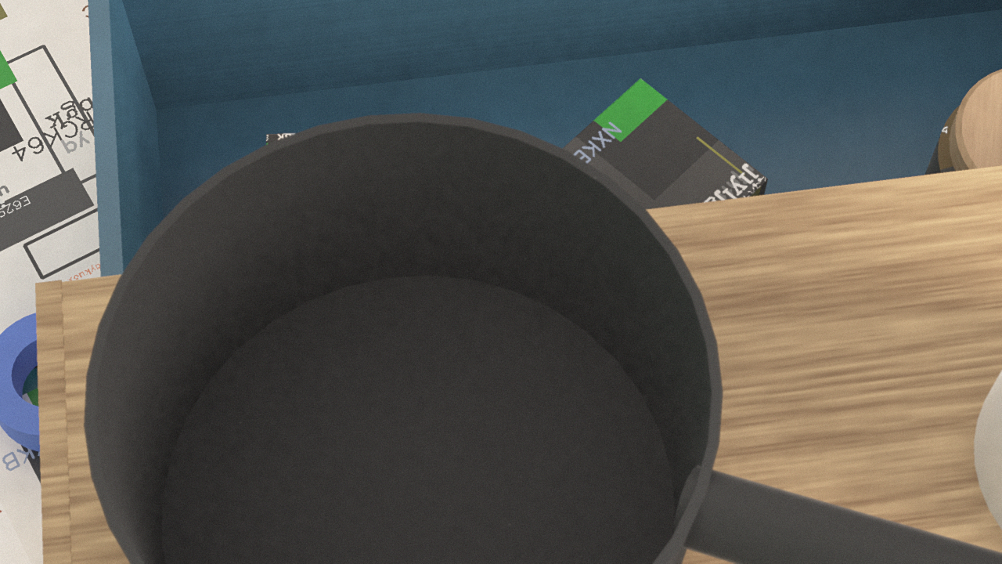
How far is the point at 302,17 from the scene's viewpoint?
788 millimetres

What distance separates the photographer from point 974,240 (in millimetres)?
626

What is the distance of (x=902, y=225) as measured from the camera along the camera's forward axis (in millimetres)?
629

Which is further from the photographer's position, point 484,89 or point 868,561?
point 484,89

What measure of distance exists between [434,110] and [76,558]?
32.0 centimetres

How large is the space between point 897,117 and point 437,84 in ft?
0.673

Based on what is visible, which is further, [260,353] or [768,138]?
[768,138]

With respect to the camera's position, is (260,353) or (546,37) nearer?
(260,353)

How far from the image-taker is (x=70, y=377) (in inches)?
23.78

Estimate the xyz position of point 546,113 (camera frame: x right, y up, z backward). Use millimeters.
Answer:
(20, 75, -832)

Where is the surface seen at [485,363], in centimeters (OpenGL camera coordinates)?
(-0.5, -2.6, -60.2)

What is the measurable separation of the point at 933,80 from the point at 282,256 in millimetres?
377

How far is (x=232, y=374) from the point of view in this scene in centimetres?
60.0

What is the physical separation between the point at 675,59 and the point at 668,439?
0.306 metres

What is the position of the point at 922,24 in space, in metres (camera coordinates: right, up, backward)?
(0.192, 0.117, -0.853)

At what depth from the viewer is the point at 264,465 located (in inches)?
23.06

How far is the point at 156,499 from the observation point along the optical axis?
1.870ft

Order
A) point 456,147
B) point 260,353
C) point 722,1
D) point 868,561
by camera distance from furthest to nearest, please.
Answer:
1. point 722,1
2. point 260,353
3. point 456,147
4. point 868,561

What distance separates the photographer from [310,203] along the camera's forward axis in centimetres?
56.3

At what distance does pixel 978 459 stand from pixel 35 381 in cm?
40.0

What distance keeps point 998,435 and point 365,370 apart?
197mm

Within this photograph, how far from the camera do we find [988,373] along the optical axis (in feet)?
1.981

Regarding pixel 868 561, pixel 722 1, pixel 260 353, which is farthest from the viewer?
pixel 722 1
